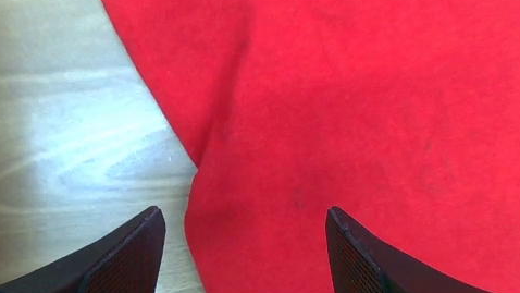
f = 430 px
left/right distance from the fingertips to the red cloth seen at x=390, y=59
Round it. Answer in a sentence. It's 3 inches right.
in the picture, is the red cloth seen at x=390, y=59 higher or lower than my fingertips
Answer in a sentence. The red cloth seen at x=390, y=59 is higher in the picture.
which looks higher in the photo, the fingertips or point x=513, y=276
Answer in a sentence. In the photo, the fingertips appear higher than point x=513, y=276.
